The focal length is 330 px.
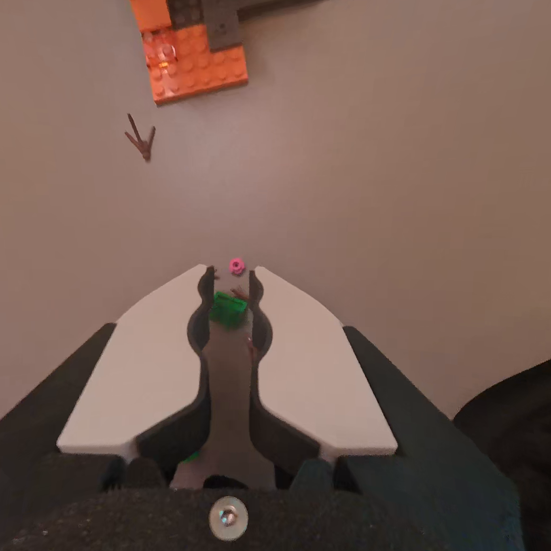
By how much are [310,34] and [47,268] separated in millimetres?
177

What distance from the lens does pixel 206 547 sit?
4.3 centimetres

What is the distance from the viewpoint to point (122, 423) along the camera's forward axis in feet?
0.200

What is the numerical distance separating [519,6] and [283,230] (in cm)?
14.5

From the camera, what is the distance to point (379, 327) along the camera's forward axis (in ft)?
0.520

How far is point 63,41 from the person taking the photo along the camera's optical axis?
0.168 metres

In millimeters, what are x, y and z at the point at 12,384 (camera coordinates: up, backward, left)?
(-58, -152, 140)

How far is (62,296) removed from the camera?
15.7cm

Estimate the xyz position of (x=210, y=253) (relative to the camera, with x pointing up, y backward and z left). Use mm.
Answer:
(10, -160, 34)

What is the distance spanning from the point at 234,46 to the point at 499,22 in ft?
0.398

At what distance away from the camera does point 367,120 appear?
0.547 ft

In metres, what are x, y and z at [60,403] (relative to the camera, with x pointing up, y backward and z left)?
(-0.028, -0.063, 0.046)

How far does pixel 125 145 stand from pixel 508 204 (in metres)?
0.185

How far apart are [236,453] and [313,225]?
0.117 meters

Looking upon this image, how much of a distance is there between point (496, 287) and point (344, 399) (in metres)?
0.121

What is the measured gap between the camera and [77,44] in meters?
0.168

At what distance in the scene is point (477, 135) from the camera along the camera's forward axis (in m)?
0.166

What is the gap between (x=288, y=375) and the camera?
0.256ft
